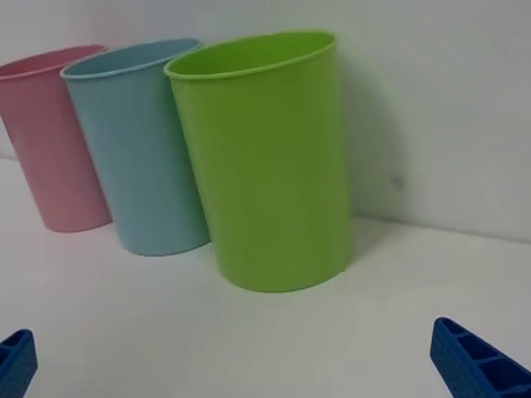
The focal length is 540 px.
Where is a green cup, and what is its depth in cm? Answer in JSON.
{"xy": [264, 140], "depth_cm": 45.4}
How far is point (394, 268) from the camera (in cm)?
52.3
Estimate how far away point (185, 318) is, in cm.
51.3
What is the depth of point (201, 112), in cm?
46.0
